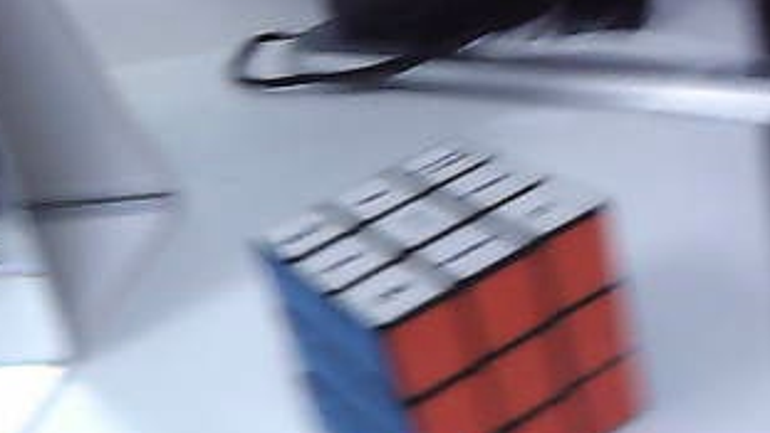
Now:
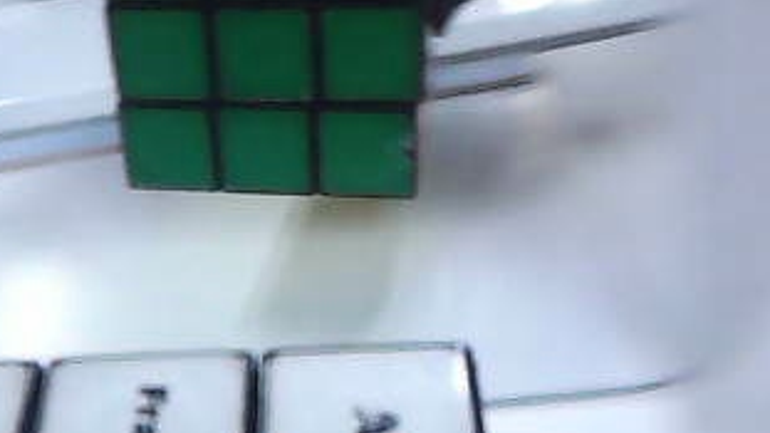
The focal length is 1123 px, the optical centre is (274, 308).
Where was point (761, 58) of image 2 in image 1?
[231, 230]
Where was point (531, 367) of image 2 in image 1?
[13, 353]
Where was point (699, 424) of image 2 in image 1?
[58, 378]
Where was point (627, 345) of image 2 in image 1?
[58, 346]
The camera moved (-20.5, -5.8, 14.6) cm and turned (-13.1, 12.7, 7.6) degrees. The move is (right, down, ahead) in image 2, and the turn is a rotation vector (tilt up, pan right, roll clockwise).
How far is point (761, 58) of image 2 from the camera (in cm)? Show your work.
In image 1: (231, 230)
Lens distortion: small
With the camera's turn undone = (231, 230) rotated by (13.1, -12.7, -7.6) degrees = (-62, -20)
Parallax in x = -62 − 761 = -823 px
Pixels from centre = -62 − 274 = -336 px
Depth = (focal length × move right − pixels from centre × move ahead) / parallax = (1123 × (-20.5) − (-336) × 14.6) / (-823) = (-23021.5 − (-4905.6)) / (-823) = -18115.9 / (-823) = 22.0 cm
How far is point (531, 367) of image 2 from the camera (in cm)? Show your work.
In image 1: (13, 353)
Lens distortion: small
With the camera's turn undone = (13, 353) rotated by (13.1, -12.7, -7.6) degrees = (-283, 142)
Parallax in x = -283 − 531 = -814 px
Pixels from centre = -283 − 274 = -557 px
Depth = (focal length × move right − pixels from centre × move ahead) / parallax = (1123 × (-20.5) − (-557) × 14.6) / (-814) = (-23021.5 − (-8132.2)) / (-814) = -14889.3 / (-814) = 18.3 cm
